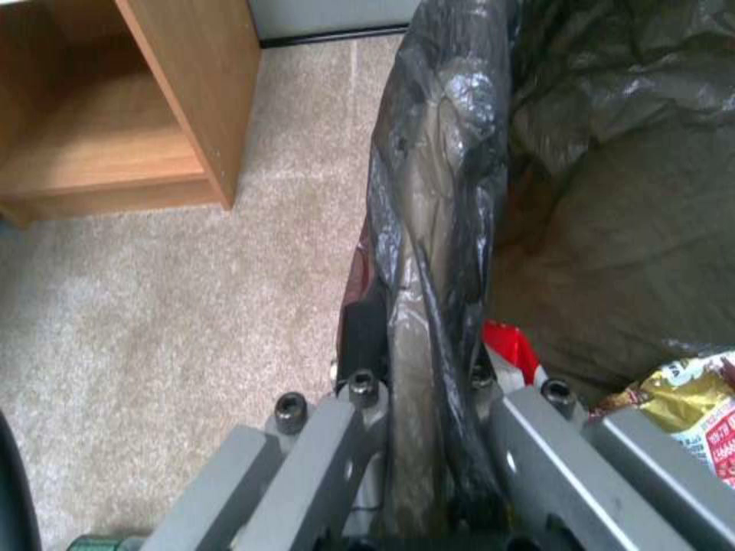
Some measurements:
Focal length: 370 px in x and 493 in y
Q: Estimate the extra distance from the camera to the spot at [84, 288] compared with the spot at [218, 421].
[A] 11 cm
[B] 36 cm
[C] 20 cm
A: [A] 11 cm
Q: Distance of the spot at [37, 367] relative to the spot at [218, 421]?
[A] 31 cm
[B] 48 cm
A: [A] 31 cm
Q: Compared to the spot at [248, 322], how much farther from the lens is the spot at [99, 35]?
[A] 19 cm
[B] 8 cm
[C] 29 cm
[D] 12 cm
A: [A] 19 cm
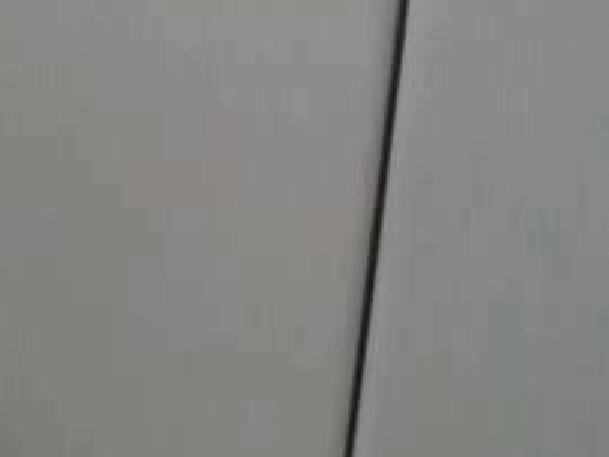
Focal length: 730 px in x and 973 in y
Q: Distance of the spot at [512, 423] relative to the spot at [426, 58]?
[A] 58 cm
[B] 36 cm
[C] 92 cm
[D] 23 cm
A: [D] 23 cm
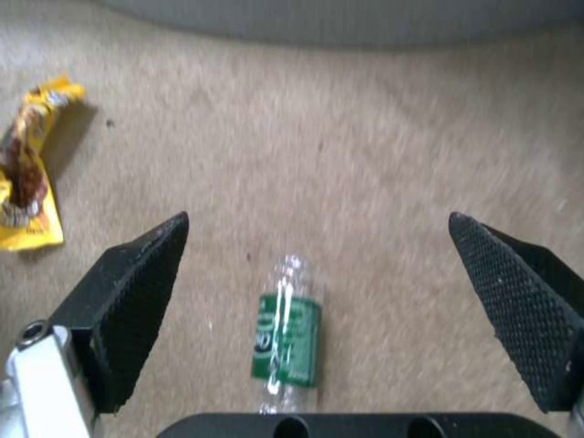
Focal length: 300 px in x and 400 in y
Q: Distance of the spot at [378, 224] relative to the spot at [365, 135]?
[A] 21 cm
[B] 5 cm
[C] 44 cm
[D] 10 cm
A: [D] 10 cm
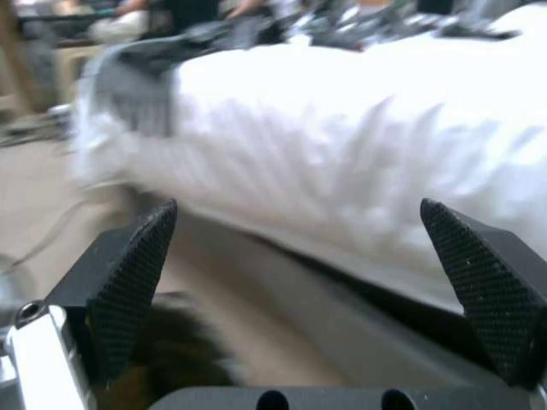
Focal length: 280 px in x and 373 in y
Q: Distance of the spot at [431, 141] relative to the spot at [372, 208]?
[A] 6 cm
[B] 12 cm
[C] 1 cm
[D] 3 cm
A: [B] 12 cm
